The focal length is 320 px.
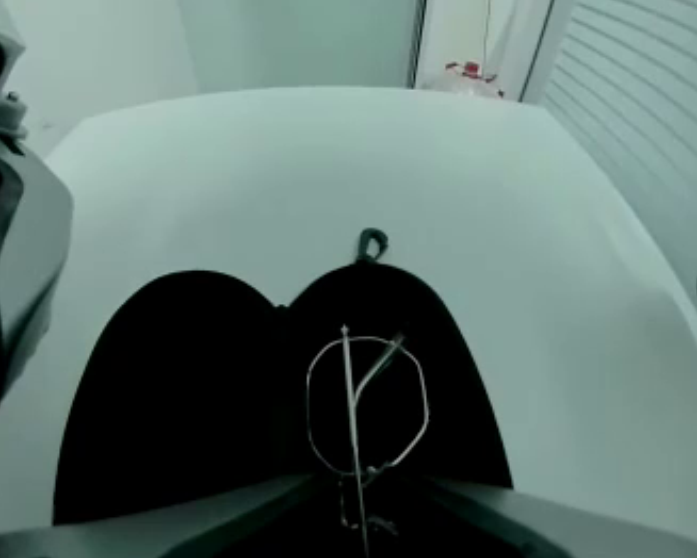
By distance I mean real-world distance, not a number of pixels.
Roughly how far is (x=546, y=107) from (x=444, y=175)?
9.61 inches

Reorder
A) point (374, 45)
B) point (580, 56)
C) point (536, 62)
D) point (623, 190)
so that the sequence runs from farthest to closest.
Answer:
point (374, 45)
point (536, 62)
point (580, 56)
point (623, 190)

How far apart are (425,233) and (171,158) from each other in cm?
22.3

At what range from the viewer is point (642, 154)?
0.669ft

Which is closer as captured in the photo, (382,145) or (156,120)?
(382,145)

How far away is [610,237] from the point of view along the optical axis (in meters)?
0.190

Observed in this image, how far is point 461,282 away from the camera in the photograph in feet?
0.547

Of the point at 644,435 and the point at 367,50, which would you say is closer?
the point at 644,435

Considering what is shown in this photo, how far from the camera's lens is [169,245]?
7.57 inches

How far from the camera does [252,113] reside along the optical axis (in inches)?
11.75

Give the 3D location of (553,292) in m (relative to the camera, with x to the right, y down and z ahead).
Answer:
(0.114, 0.005, 0.161)

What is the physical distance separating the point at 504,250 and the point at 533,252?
0.066ft

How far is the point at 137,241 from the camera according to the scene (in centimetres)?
19.7

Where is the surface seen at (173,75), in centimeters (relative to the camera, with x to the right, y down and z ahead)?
(-68.2, -81.1, 110.6)

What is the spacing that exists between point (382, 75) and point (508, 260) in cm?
120.8

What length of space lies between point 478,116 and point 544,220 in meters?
0.156

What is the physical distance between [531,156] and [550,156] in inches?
0.87

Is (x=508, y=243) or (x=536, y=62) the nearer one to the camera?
(x=508, y=243)

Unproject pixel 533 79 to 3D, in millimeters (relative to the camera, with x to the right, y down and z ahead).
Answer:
(235, -267, 358)

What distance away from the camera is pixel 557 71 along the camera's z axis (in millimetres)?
309

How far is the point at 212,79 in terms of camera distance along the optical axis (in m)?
1.133

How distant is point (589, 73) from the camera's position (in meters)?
0.258

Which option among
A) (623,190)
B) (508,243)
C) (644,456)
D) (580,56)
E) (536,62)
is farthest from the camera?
(536,62)
